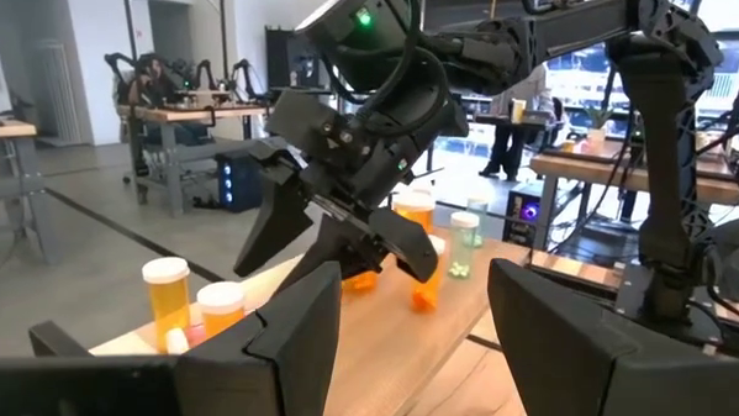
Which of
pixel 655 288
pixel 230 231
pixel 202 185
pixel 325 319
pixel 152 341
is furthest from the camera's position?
pixel 202 185

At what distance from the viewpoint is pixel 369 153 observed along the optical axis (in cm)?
26.7

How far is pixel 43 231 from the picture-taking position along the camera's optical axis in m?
2.445

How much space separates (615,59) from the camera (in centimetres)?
44.9

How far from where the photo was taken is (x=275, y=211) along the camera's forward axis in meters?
0.311

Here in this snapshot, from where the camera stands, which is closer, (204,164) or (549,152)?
(549,152)

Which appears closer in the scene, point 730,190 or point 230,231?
point 730,190

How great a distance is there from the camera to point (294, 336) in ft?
0.220

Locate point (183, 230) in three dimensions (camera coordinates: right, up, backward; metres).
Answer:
(-1.414, -0.168, -3.053)

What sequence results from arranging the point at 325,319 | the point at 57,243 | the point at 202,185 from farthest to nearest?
the point at 202,185, the point at 57,243, the point at 325,319

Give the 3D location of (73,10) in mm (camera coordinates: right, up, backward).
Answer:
(-3300, 2202, -4483)

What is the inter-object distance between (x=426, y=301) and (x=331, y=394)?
0.119 metres

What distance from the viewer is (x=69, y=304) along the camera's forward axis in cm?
204.9

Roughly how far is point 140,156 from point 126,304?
1.770m

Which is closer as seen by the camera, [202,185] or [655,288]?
[655,288]

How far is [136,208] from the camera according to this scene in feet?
11.295

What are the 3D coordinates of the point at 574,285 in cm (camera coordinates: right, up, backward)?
(34.5, -13.1, -66.3)

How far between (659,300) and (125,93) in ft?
12.691

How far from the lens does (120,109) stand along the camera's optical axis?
336.7cm

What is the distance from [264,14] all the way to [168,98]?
2030mm

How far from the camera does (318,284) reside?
0.089m

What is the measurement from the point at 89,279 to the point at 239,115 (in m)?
1.670

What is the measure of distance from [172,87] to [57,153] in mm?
3035
